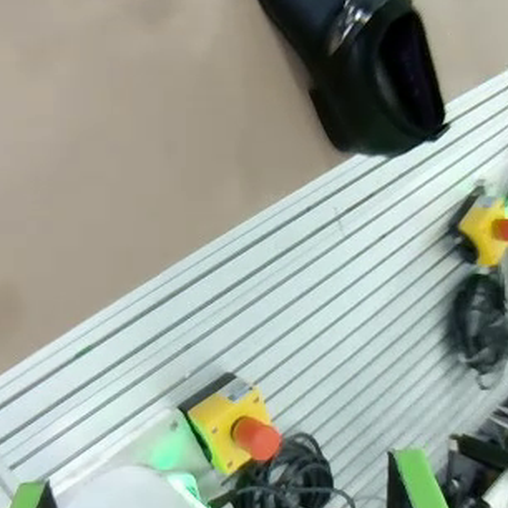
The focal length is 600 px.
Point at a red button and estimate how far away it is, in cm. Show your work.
Position in the image: (251, 434)
Edges: (239, 419), (274, 454)
Size in pixels = sqrt((274 - 239)^2 + (454 - 419)^2) = 49 px
Physical size ≈ 5.1 cm
Distance = focal length * physical size / size in pixels = 600 * 5.1 / 49 = 62.4 cm
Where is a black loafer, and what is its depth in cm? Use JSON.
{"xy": [347, 19], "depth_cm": 40.9}
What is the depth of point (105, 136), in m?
0.403
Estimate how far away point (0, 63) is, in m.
0.352
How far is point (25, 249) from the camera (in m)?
0.389
